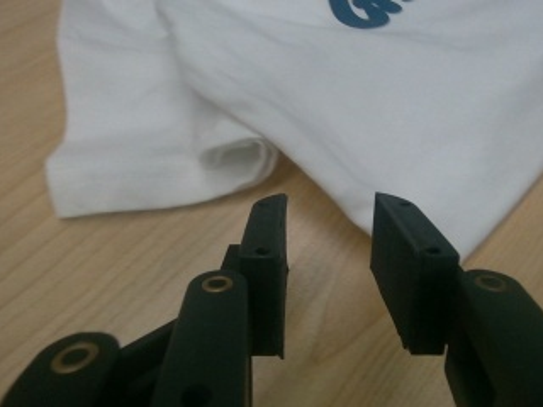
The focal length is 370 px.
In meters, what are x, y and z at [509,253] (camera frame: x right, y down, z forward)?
(0.089, 0.019, 0.132)

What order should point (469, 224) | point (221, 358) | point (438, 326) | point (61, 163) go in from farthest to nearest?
point (61, 163) > point (469, 224) > point (438, 326) > point (221, 358)

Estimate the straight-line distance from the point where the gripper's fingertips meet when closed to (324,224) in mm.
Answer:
27

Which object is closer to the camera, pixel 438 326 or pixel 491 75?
pixel 438 326

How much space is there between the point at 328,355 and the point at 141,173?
100mm

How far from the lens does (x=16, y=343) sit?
0.128 metres

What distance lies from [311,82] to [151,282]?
107 mm

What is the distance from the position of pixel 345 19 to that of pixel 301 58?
3.7cm

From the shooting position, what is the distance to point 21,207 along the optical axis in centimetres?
14.9

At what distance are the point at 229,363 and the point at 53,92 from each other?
0.557 feet

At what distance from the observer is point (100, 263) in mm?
138

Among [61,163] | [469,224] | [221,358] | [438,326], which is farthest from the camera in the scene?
[61,163]

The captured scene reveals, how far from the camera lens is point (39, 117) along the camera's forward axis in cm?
16.8

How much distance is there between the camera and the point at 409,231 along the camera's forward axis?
80 mm

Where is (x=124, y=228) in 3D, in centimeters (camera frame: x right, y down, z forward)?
(-5.6, 0.9, 14.3)

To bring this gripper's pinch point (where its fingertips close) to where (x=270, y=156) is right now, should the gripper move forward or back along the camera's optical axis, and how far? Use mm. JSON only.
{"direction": "forward", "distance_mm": 33}

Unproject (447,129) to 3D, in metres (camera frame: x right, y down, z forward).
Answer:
(0.075, -0.032, 0.153)

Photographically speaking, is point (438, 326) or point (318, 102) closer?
point (438, 326)

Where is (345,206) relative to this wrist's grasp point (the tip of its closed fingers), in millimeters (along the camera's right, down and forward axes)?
(10, -7, 18)

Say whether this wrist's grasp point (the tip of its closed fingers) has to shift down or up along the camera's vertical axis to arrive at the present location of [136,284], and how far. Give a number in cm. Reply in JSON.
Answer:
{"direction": "down", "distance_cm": 2.1}

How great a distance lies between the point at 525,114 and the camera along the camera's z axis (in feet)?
0.511

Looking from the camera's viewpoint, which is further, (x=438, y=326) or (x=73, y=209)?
(x=73, y=209)

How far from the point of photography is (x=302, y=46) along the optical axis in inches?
6.87

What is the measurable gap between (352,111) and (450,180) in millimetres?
51

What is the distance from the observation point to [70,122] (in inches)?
6.51

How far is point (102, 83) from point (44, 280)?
91mm

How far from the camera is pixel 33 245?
14.3 cm
